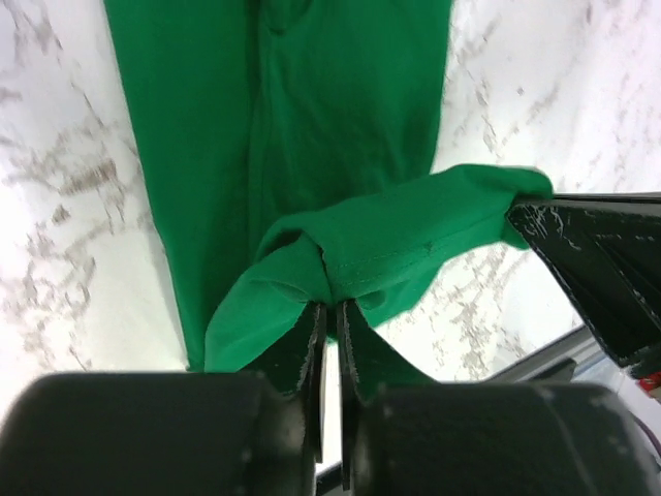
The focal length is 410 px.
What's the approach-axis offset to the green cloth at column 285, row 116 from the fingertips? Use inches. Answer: 4.1
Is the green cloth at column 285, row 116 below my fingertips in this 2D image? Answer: no
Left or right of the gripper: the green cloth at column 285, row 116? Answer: left
